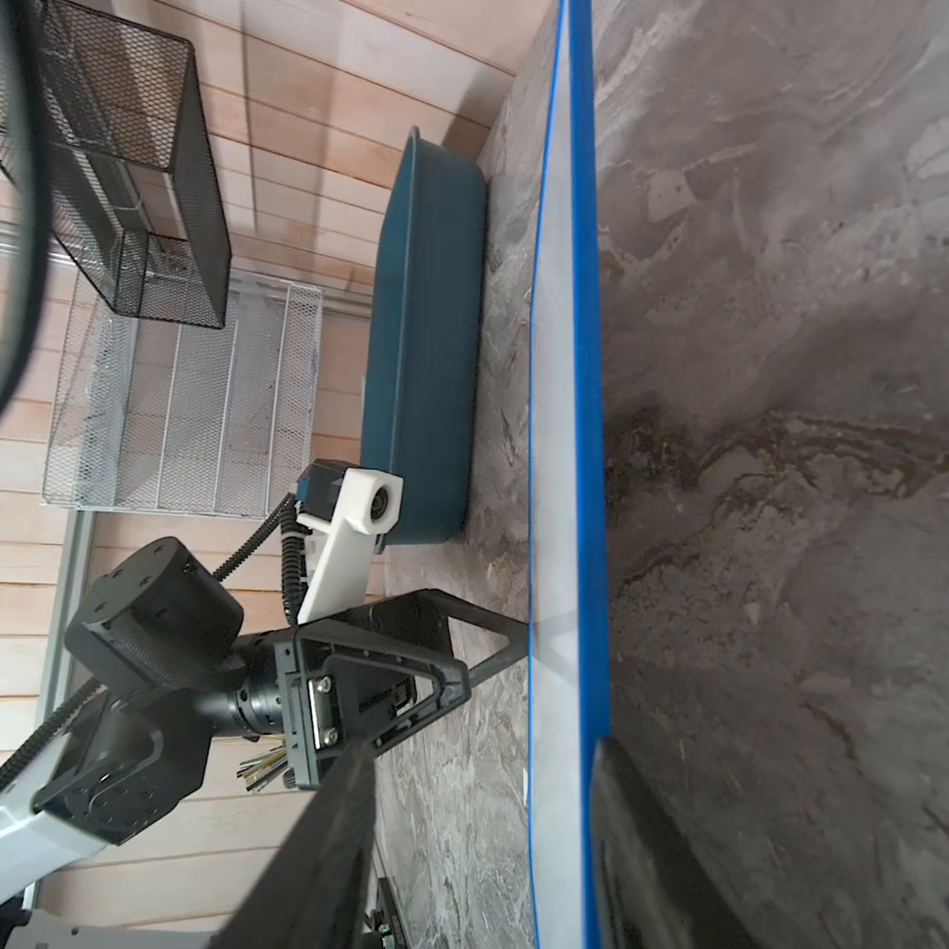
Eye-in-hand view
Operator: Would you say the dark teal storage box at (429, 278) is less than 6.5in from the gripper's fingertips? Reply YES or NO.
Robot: NO
